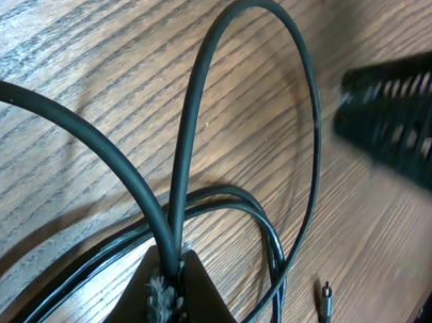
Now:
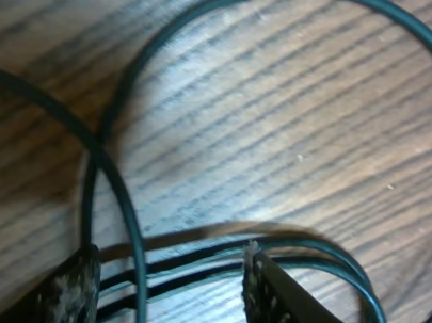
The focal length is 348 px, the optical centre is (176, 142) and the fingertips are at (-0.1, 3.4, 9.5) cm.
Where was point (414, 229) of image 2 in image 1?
[285, 169]
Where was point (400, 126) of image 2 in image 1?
[265, 94]
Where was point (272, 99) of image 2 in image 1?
[173, 88]
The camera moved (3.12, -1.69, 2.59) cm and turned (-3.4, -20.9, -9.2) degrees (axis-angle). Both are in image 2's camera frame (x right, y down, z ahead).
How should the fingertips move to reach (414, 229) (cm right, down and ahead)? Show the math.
In image 1: (285, 169)
Lens distortion: small
Corrected for the turn = (285, 169) rotated by (3.4, 20.9, 9.2) degrees = (443, 184)
Disparity in y = 184 − 229 = -45 px
Pixels from centre = 184 − 142 = 42 px
Depth = (focal length × move down − pixels from centre × move ahead) / disparity = (348 × (-1.69) − 42 × 2.59) / (-45) = (-588.12 − 108.78) / (-45) = -696.9 / (-45) = 15.5 cm
Right of the camera = (x − centre x) × depth / focal length = (414 − 176) × 15.5 / 348 = 10.6 cm
Down from the camera = (y − centre y) × depth / focal length = (229 − 142) × 15.5 / 348 = 3.9 cm
From the fingertips = (right, down, depth) − fingertips = (10.6, 3.9, 15.5) − (-0.1, 3.4, 9.5) = (10.7, 0.5, 6.0) cm
Is that point where the fingertips would close? no
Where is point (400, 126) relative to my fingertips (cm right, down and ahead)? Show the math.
In image 1: (265, 94)
Lens distortion: small
Corrected for the turn = (265, 94) rotated by (3.4, 20.9, 9.2) degrees = (434, 91)
Disparity in y = 91 − 126 = -35 px
Pixels from centre = 91 − 142 = -51 px
Depth = (focal length × move down − pixels from centre × move ahead) / disparity = (348 × (-1.69) − (-51) × 2.59) / (-35) = (-588.12 − (-132.09)) / (-35) = -456.03 / (-35) = 13.0 cm
Right of the camera = (x − centre x) × depth / focal length = (400 − 176) × 13.0 / 348 = 8.4 cm
Down from the camera = (y − centre y) × depth / focal length = (126 − 142) × 13.0 / 348 = -0.6 cm
From the fingertips = (right, down, depth) − fingertips = (8.4, -0.6, 13.0) − (-0.1, 3.4, 9.5) = (8.5, -4.0, 3.5) cm
Is that point where the fingertips would close? no
